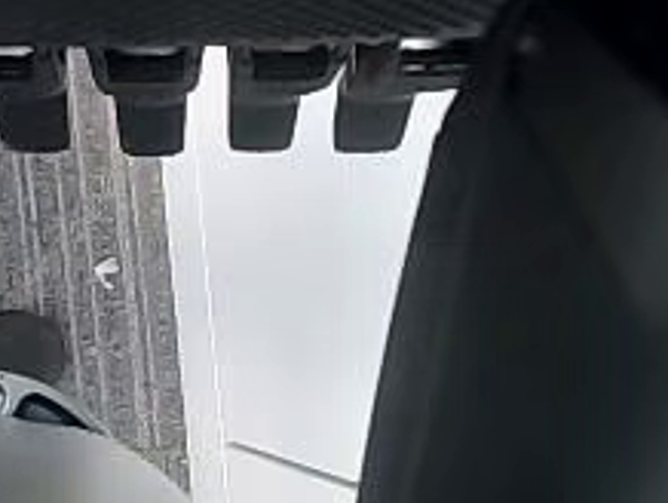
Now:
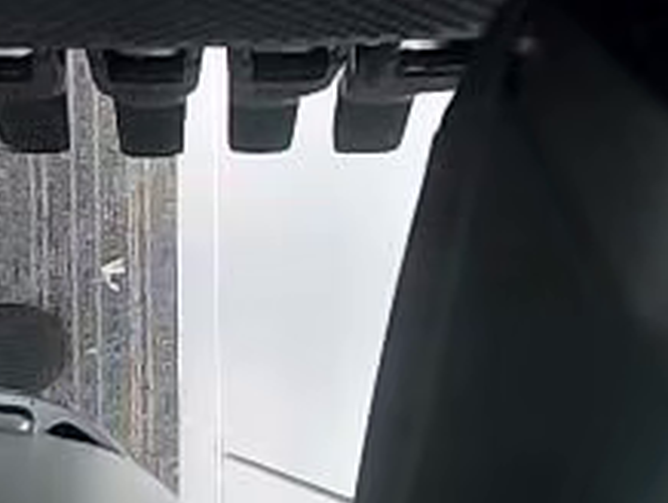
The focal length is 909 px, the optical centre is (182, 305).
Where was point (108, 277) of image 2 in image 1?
[102, 277]
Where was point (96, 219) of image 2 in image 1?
[85, 220]
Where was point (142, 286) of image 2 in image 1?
[137, 283]
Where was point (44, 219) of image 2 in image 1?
[33, 224]
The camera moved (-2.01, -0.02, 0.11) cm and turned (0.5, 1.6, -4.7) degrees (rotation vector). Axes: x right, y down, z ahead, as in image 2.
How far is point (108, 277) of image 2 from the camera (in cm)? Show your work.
Same point in image 1: (102, 277)
Lens distortion: small
Corrected for the turn = (102, 277) rotated by (-0.5, -1.6, 4.7) degrees = (79, 277)
Parallax in x = 79 − 108 = -29 px
Pixels from centre = 79 − 182 = -103 px
Depth = (focal length × move right − pixels from centre × move ahead) ÷ parallax = (909 × (-2.01) − (-103) × 0.11) ÷ (-29) = (-1827.09 − (-11.33)) ÷ (-29) = -1815.76 ÷ (-29) = 62.6 cm
